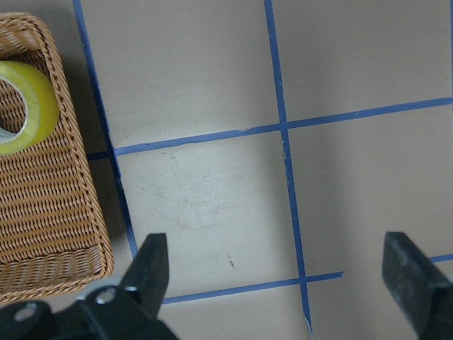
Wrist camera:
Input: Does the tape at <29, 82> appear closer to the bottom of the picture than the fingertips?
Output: no
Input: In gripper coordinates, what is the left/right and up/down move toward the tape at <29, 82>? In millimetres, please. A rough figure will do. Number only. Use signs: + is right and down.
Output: [-270, -66]
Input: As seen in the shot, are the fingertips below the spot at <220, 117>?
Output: yes
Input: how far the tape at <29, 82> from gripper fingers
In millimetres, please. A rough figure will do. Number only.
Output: 387
